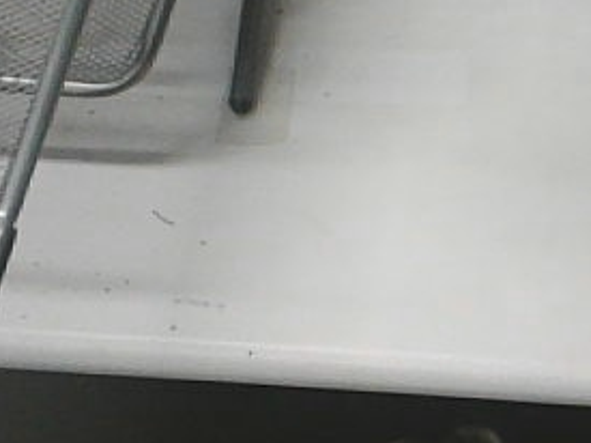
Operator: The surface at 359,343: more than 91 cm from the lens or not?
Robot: no
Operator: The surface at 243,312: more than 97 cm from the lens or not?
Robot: no
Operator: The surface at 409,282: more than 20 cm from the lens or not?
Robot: yes
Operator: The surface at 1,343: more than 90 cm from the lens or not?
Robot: no
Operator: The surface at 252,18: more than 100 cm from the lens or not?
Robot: no
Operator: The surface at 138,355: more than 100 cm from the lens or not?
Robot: no
